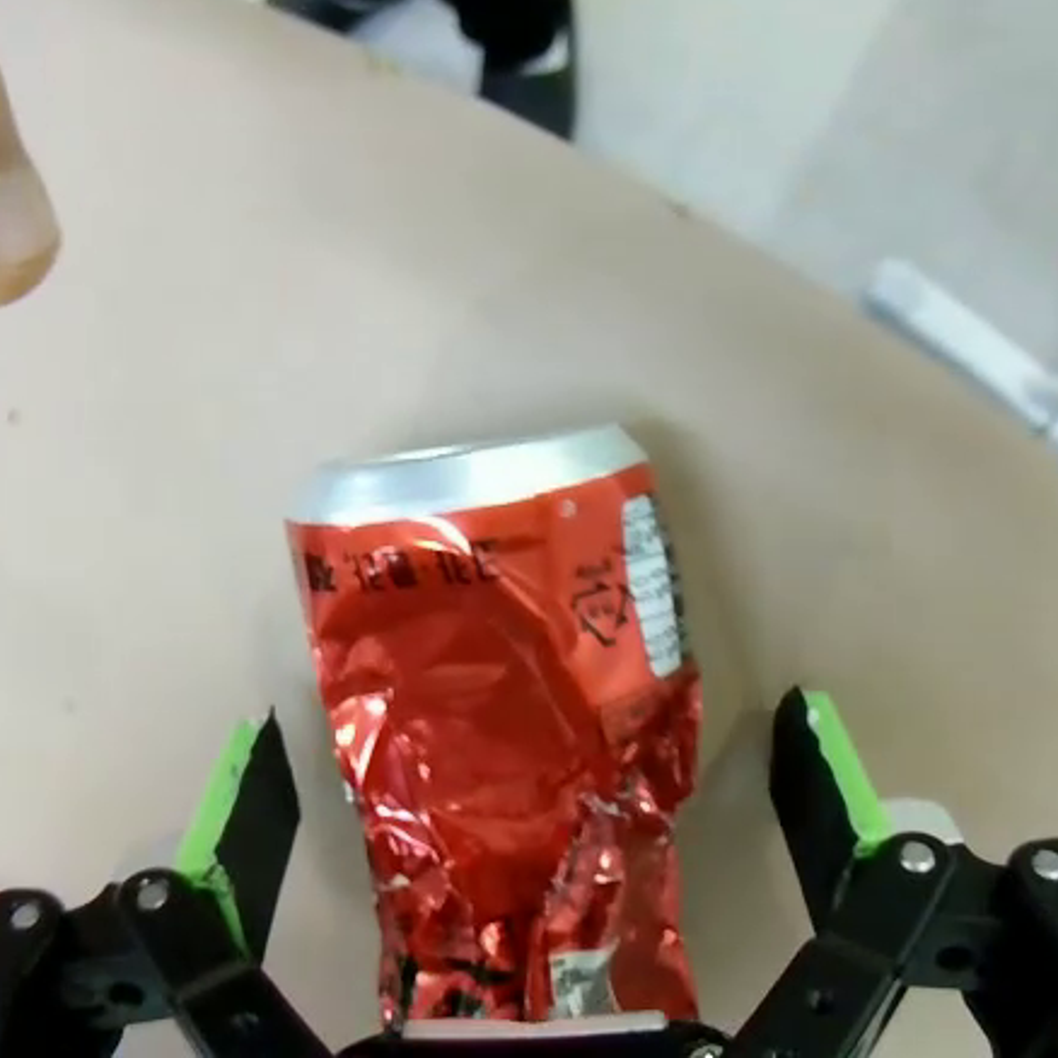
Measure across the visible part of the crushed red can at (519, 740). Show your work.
Real span ≈ 5.1 cm
Edge pixels: (343, 772), (699, 708)
Span in pixels = √((699 - 343)² + (772 - 708)²) = 362 px
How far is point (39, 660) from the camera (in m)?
0.169
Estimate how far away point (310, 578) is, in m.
0.117
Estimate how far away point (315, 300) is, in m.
0.150
